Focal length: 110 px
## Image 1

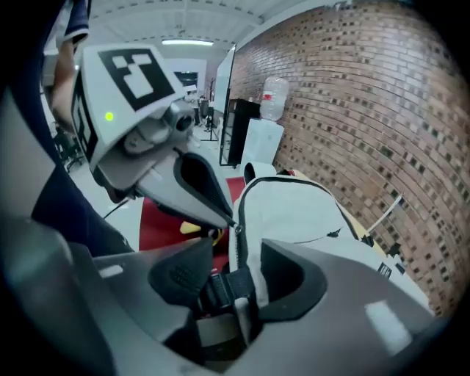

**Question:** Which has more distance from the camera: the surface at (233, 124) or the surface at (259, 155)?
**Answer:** surface at (233, 124)

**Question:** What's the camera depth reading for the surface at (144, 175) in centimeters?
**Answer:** 8.7

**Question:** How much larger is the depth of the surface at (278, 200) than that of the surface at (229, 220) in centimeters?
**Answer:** 5.9

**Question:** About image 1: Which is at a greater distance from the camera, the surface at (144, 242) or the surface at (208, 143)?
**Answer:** surface at (208, 143)

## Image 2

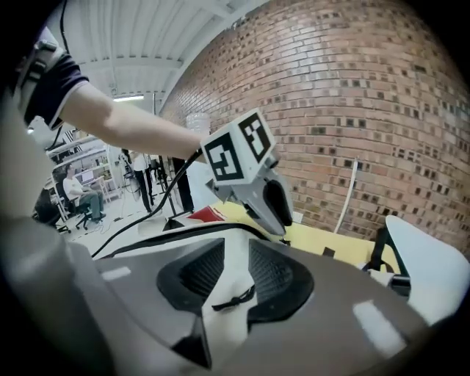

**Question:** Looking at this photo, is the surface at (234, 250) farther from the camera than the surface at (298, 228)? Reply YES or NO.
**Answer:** NO

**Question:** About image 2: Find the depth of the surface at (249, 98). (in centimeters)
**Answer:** 79.5

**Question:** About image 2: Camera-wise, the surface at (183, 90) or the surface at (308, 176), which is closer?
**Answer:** surface at (308, 176)

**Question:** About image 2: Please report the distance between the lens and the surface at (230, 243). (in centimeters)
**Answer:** 18.0

